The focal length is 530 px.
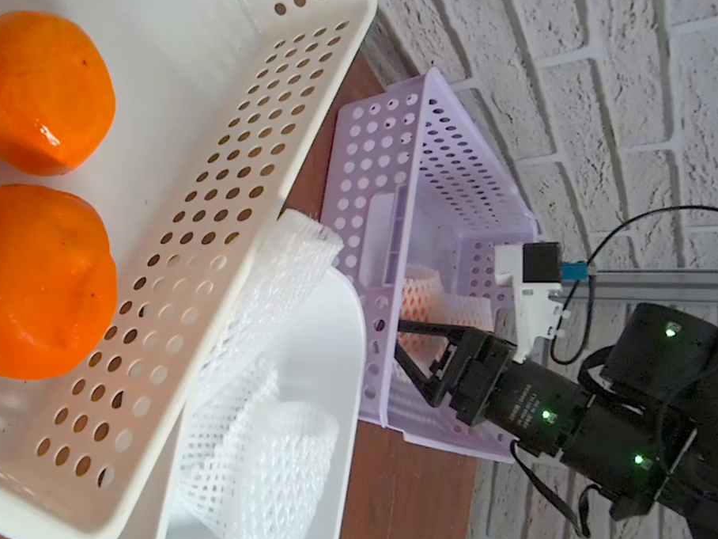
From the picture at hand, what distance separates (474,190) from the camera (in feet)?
2.014

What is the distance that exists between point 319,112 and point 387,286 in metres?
0.136

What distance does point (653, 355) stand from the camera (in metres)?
0.438

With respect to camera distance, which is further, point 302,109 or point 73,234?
point 302,109

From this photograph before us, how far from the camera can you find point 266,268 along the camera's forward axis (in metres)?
0.246

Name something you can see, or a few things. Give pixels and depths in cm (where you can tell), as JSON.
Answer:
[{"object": "empty nets", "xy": [270, 492]}, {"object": "white basket", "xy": [246, 124], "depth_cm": 30.8}]

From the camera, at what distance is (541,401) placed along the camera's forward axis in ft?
1.516

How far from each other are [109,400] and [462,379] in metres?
0.316

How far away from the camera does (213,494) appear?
273 millimetres

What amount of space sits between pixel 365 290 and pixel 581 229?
0.469 metres

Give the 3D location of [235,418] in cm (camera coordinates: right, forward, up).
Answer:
(-6.6, 27.2, -7.3)

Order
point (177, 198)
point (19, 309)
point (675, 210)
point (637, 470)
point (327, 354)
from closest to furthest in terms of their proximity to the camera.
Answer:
point (19, 309)
point (177, 198)
point (327, 354)
point (637, 470)
point (675, 210)

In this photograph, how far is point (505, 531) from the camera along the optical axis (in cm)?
80.6

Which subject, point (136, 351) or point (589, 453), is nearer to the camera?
point (136, 351)

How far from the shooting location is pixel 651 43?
1.685 ft

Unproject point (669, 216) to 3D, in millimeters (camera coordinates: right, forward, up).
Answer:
(330, 730, 55)

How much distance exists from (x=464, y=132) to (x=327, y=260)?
270 millimetres

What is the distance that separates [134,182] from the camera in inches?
10.85
